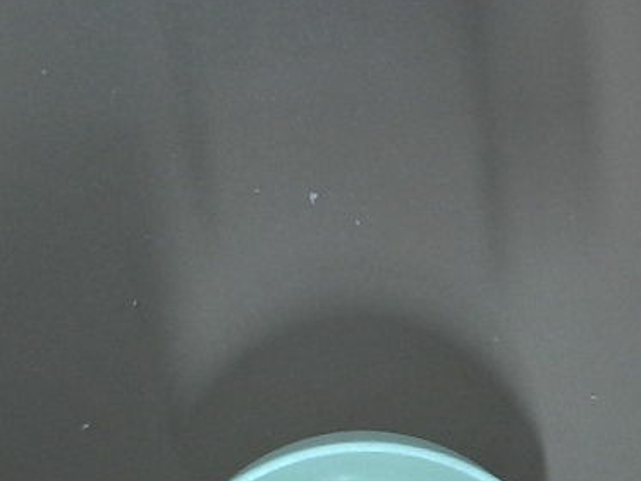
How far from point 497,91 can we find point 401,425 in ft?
0.39

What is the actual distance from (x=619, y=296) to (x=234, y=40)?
6.22 inches

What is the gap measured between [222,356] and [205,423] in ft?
0.08

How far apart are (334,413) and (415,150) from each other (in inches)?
3.80

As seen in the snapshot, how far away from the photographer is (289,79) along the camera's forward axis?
0.27 meters

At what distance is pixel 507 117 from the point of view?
0.884 ft

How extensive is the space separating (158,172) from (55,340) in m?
0.07

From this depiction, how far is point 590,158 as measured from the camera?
10.65 inches

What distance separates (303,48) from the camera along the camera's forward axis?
268 millimetres

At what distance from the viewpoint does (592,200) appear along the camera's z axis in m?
0.27

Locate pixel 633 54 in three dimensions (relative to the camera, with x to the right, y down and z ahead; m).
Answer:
(0.104, -0.062, 0.267)

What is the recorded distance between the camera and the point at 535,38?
267mm

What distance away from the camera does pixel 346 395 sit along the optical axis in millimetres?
280

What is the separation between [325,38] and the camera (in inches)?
10.53

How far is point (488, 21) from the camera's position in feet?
0.87

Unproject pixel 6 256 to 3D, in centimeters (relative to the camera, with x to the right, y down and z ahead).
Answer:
(-10.9, 0.6, 27.5)

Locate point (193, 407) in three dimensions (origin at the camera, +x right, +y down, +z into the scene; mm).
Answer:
(-45, 60, 281)

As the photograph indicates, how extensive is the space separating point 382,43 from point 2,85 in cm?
12.9
